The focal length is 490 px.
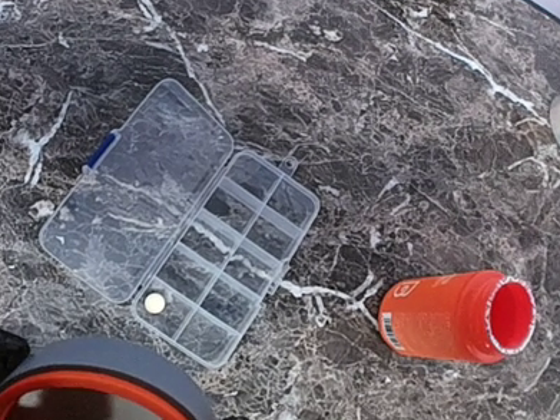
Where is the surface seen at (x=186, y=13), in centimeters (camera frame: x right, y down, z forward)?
(-6.7, -14.7, 34.2)

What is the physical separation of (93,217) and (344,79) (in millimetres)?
213

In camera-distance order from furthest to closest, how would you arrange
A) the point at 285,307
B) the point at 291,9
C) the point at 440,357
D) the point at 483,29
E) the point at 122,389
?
the point at 483,29, the point at 291,9, the point at 285,307, the point at 440,357, the point at 122,389

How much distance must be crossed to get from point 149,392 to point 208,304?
0.221 metres

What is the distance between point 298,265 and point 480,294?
0.401 ft

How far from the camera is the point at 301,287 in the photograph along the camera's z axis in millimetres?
320

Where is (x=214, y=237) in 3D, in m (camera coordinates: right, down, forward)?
(-0.042, 0.017, 0.309)

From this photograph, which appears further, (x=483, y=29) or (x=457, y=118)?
(x=483, y=29)

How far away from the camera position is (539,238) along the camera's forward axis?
0.402 meters

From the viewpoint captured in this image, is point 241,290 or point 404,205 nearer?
point 241,290

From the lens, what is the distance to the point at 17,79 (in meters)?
0.290

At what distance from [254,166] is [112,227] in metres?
0.102

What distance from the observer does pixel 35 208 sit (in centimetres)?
27.6

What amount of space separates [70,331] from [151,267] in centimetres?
6.3

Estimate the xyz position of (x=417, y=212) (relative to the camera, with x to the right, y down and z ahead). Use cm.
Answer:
(10.4, 0.3, 36.3)

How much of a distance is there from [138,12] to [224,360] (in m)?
0.251

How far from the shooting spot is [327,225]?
0.337 meters

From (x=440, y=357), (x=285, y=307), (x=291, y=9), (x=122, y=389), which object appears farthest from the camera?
(x=291, y=9)

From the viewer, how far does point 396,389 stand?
0.325 m

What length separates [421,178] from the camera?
0.372 m

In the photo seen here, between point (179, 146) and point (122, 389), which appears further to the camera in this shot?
point (179, 146)

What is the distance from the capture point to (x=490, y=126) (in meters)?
0.412

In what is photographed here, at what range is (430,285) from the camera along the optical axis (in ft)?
0.949
